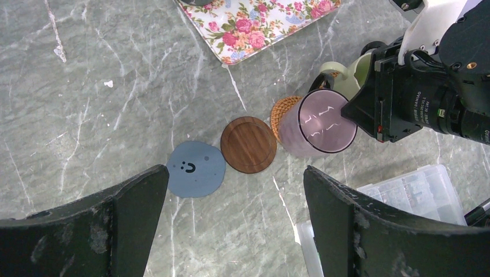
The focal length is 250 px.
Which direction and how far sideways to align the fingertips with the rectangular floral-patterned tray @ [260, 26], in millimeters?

Something like 32 mm to the right.

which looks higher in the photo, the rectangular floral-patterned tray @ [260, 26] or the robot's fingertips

In the photo, the rectangular floral-patterned tray @ [260, 26] appears higher than the robot's fingertips.

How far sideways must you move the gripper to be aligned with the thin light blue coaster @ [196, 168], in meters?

0.065 m to the left, more or less.

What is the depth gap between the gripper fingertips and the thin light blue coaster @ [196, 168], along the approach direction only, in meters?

Around 0.117 m to go.

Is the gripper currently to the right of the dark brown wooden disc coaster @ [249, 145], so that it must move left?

no

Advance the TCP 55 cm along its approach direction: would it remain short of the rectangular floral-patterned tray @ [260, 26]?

no

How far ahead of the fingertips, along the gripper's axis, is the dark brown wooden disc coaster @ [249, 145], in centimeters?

Roughly 16.0 cm ahead of the tips.

